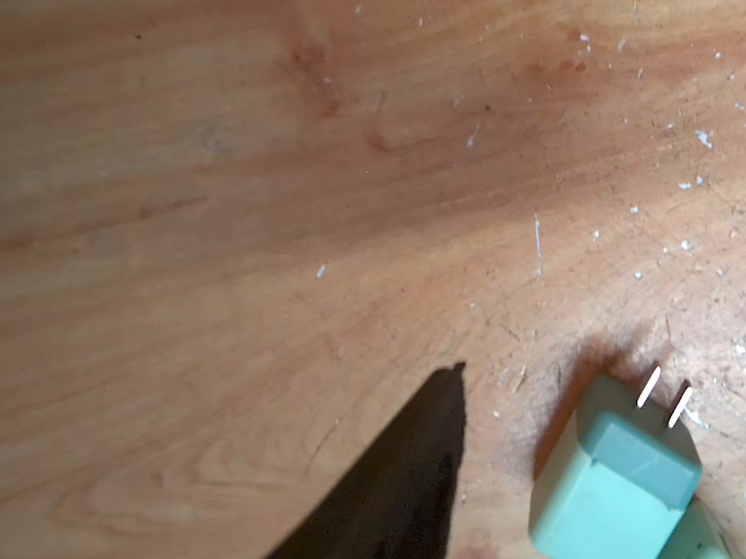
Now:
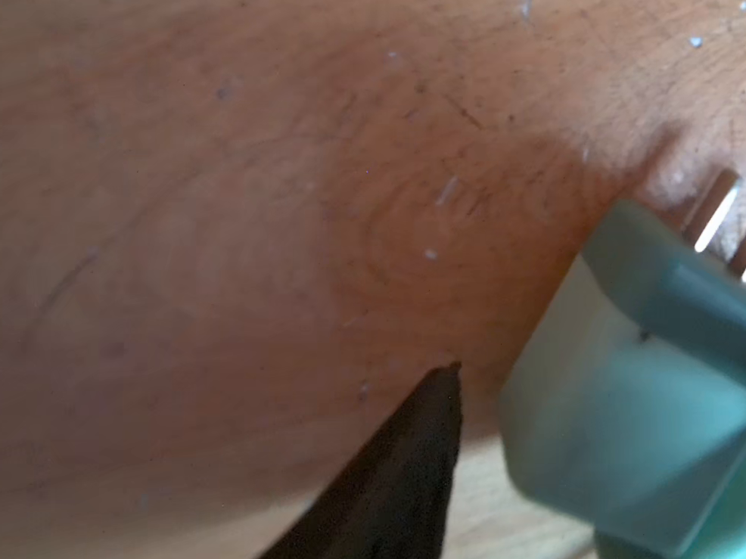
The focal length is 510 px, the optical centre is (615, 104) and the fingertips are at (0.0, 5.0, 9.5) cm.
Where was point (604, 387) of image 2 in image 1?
[582, 492]
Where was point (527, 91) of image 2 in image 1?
[544, 317]
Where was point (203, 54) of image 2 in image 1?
[385, 317]
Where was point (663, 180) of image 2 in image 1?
[627, 359]
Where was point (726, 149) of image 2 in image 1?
[665, 337]
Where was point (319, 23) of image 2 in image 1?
[437, 294]
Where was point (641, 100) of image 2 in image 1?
[609, 314]
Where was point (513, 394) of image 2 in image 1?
[540, 498]
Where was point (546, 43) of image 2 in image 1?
[552, 288]
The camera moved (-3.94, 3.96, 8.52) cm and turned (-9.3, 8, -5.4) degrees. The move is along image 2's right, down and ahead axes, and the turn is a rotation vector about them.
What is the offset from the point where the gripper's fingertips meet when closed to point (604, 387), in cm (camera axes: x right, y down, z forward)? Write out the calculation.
In image 1: (582, 492)
Lens distortion: small
Corrected for the turn = (582, 492) rotated by (9.3, -8, 5.4) degrees = (486, 374)
Parallax in x = 486 − 604 = -118 px
Pixels from centre = 486 − 615 = -129 px
Depth = (focal length × move right − pixels from centre × move ahead) ÷ parallax = (510 × (-3.94) − (-129) × 8.52) ÷ (-118) = (-2009.4 − (-1099.08)) ÷ (-118) = -910.32 ÷ (-118) = 7.7 cm
Right of the camera ≈ -0.2 cm
Down from the camera ≈ 4.0 cm
From the fingertips = (right, down, depth) − fingertips = (-0.2, 4.0, 7.7) − (0.0, 5.0, 9.5) = (-0.2, -1.0, -1.8) cm
Would the fingertips close on that exact spot? maybe
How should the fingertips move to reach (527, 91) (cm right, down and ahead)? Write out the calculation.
In image 1: (544, 317)
Lens distortion: small, but non-square pixels can throw off triangulation
Depth by eye ≈ 10.0 cm
Right of the camera = (x − centre x) × depth ÷ focal length = (527 − 615) × 10.0 ÷ 510 = -1.7 cm
Down from the camera = (y − centre y) × depth ÷ focal length = (91 − 104) × 10.0 ÷ 510 = -0.3 cm
From the fingertips = (right, down, depth) − fingertips = (-1.7, -0.3, 10.0) − (0.0, 5.0, 9.5) = (-1.7, -5.3, 0.5) cm
Would the fingertips close on that exact spot? no
